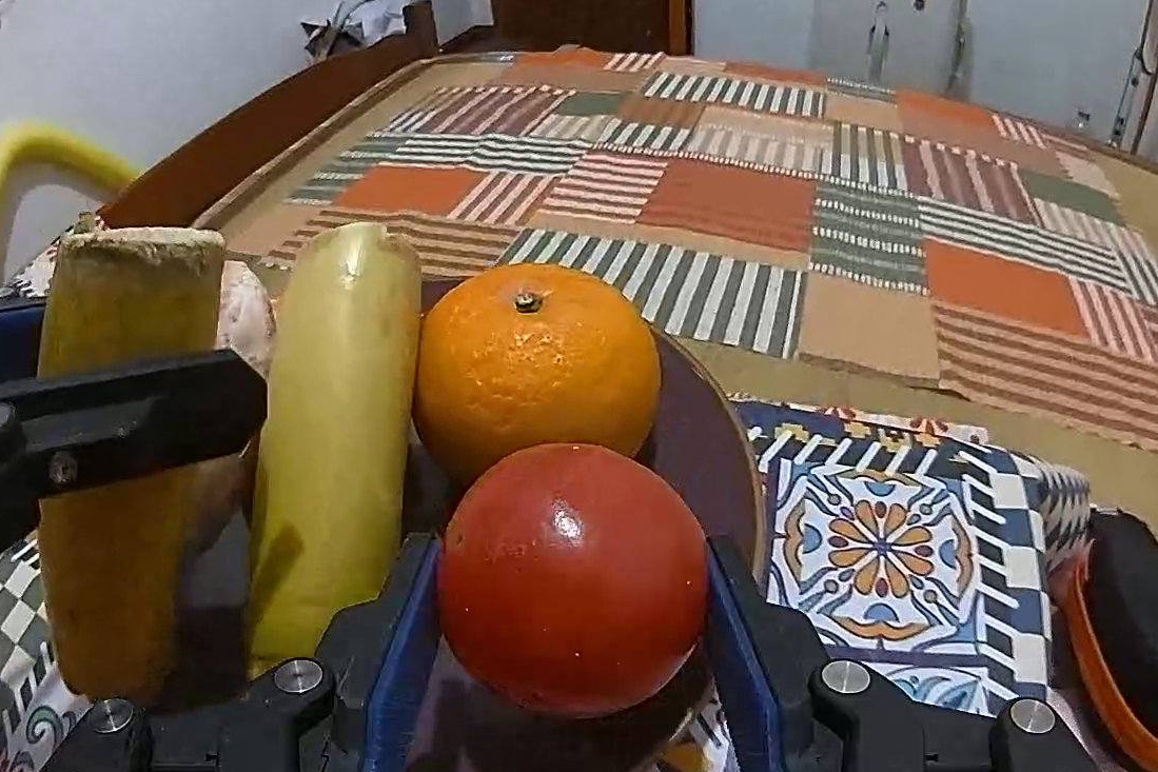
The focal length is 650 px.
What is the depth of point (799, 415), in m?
0.21
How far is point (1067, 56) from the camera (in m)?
1.27
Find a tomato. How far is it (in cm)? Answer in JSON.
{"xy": [574, 579], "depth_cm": 9.2}
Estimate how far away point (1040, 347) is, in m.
0.48
